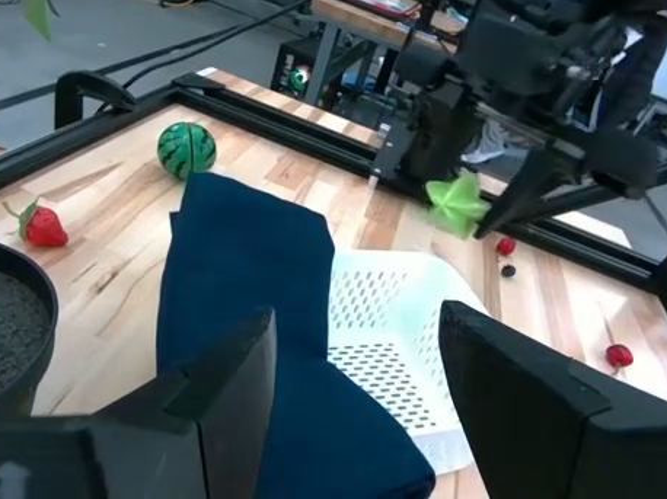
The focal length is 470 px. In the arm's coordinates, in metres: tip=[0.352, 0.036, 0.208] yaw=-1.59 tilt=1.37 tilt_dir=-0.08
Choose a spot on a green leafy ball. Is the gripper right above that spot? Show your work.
Green leafy ball: pixel (185, 140)
Where the gripper would land: below the image
Gap right in the image ≈ -0.111 m
Gap up in the image ≈ 0.404 m
Image right, in the arm's axes = (cos(yaw), sin(yaw)) = (cos(-1.59), sin(-1.59)) = (-0.019, -1.000)
Image up, in the arm's axes = (-sin(yaw), cos(yaw)) = (1.000, -0.019)
Move = gap right · image right + gap up · image up = -0.111 · (-0.019, -1.000) + 0.404 · (1.000, -0.019) = (0.406, 0.103) m
Goal = tip + move = (0.352, 0.036) + (0.406, 0.103) = (0.758, 0.139) m
Distance to move = √(0.406² + 0.103²) = 0.419 m
Lined up (within 0.02 m)? 0.419 ≥ 0.02, so no
